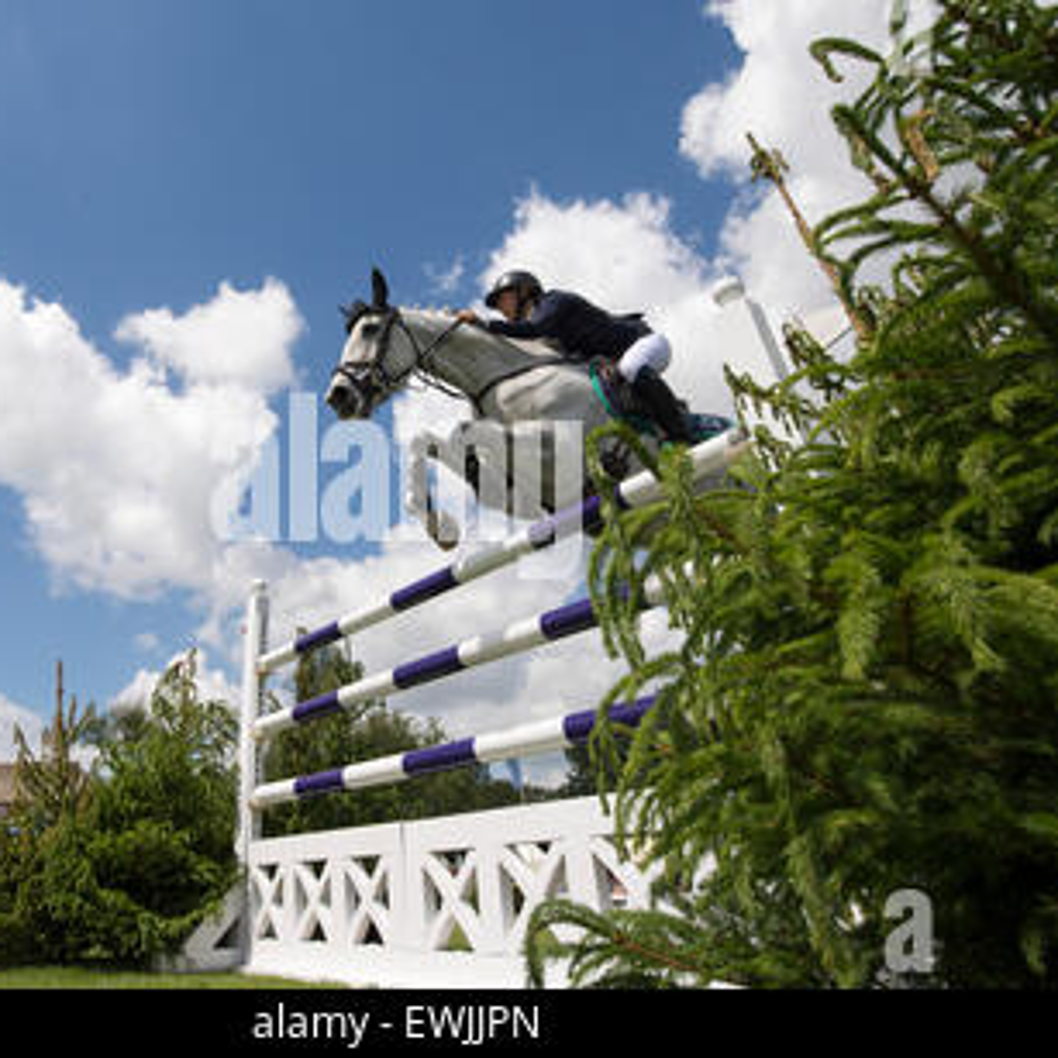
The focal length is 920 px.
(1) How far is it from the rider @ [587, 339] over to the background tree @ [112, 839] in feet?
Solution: 11.0 ft
